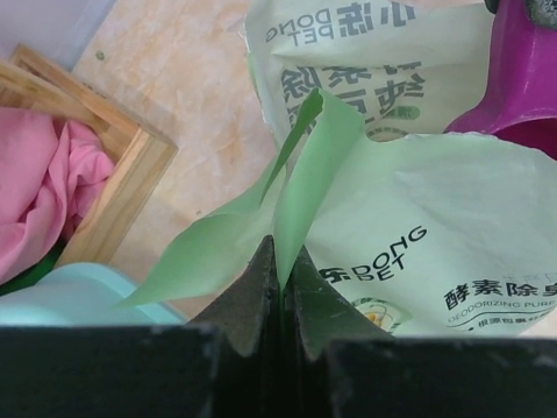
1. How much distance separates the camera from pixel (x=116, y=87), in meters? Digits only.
0.535
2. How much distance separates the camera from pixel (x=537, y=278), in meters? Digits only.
0.178
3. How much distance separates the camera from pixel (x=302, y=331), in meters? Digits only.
0.076
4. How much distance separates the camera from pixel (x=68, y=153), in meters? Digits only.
0.488
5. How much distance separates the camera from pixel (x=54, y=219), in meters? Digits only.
0.448
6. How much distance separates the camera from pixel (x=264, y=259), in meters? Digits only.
0.123
